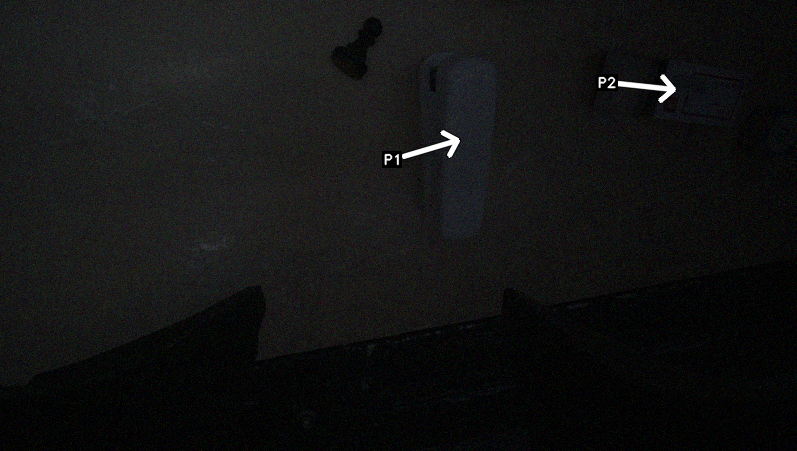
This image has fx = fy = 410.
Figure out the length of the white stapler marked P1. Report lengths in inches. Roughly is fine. Along its longest axis, the white stapler marked P1 measures 4 in.
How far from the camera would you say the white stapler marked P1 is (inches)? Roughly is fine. The white stapler marked P1 has a depth from the camera of 8 in.
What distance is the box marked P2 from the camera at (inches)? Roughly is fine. The z-distance from the camera to the box marked P2 is 10 in.
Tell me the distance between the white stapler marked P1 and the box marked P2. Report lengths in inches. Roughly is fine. The real-world distance between the white stapler marked P1 and the box marked P2 is approximately 6 in.
